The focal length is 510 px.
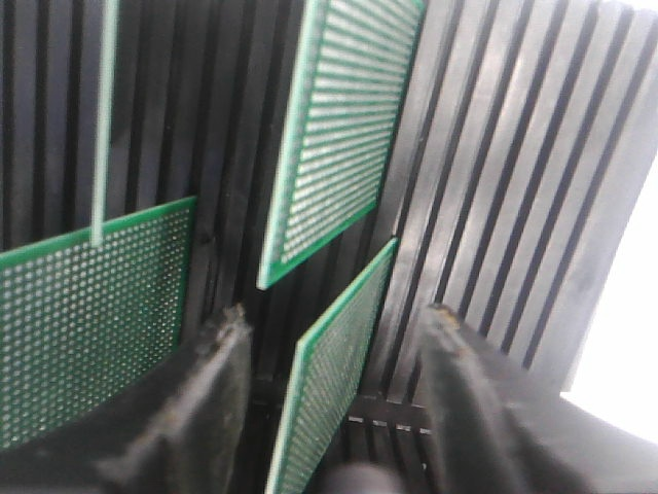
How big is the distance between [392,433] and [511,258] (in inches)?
3.21

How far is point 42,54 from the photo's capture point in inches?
6.56

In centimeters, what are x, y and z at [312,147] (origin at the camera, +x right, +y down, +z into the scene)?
(-0.4, -1.6, 10.4)

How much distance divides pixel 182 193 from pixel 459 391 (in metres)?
0.125

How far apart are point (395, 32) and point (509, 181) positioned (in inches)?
2.64

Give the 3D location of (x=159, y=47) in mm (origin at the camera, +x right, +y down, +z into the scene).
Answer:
(-55, -57, 165)

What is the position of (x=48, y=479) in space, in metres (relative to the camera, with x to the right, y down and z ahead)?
(-0.029, 0.026, 0.053)

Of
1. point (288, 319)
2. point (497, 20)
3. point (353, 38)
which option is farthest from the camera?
point (288, 319)

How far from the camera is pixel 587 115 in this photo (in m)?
0.168

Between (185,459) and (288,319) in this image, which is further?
(288,319)

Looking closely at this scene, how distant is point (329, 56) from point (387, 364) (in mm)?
129

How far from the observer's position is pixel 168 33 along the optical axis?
0.536ft

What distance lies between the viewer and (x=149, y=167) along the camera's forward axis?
17.4 centimetres

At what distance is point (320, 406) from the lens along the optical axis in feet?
0.454

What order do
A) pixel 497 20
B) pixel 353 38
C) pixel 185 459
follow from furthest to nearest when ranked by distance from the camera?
1. pixel 497 20
2. pixel 353 38
3. pixel 185 459

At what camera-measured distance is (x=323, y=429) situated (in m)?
0.155

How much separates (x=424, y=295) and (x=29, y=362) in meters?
0.124

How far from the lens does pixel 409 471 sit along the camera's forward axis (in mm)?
186

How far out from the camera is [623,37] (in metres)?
0.162

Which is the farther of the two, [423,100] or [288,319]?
[288,319]

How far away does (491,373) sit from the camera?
0.081 meters

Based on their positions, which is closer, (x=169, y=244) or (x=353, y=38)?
(x=353, y=38)

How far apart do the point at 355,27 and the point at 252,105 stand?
2.68 inches
